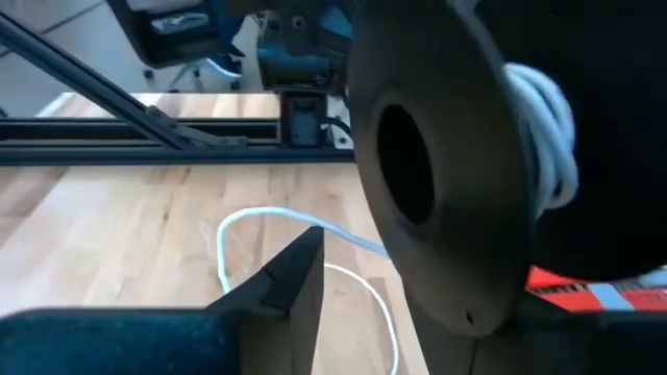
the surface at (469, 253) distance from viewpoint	0.05 metres.
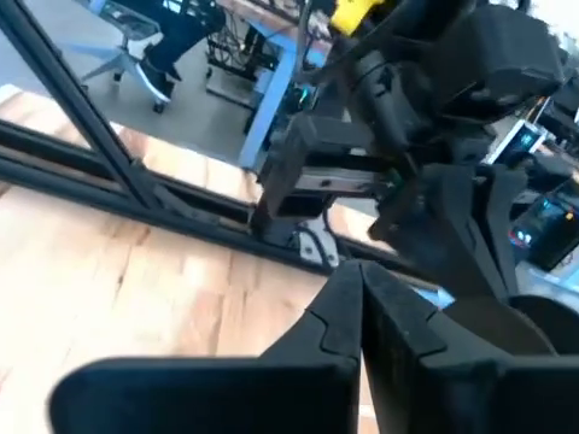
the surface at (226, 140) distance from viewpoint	2.46 metres.
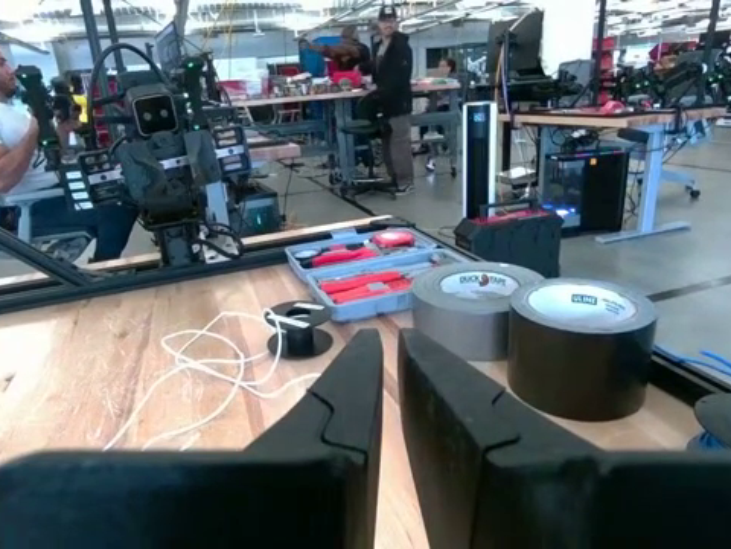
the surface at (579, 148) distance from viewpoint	3.58 metres.
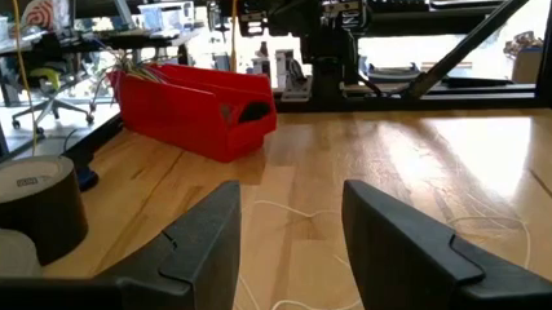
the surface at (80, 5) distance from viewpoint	3.32 metres.
